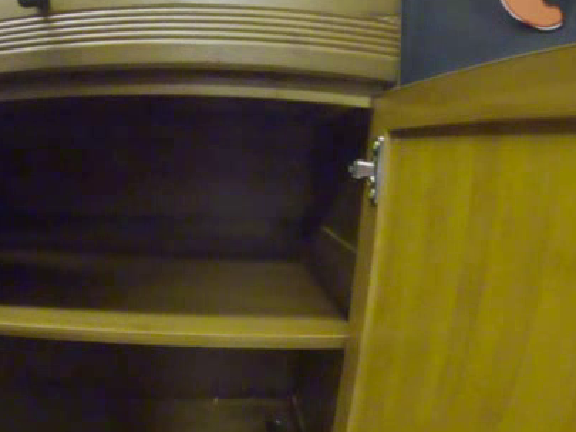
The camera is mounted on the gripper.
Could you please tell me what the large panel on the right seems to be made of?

It seems to be made of wood.

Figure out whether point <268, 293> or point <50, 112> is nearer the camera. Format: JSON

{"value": "point <268, 293>"}

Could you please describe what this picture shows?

It shows a close view of an open wooden cabinet with a dark interior, an empty upper shelf, and its door swung out to the right.

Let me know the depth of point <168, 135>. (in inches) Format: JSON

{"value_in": 21}

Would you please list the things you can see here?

I can see an open cabinet with its door, a metal hinge, shelves, part of a dark knob or handle, and part of an orange shape on a dark blue-grey surface.

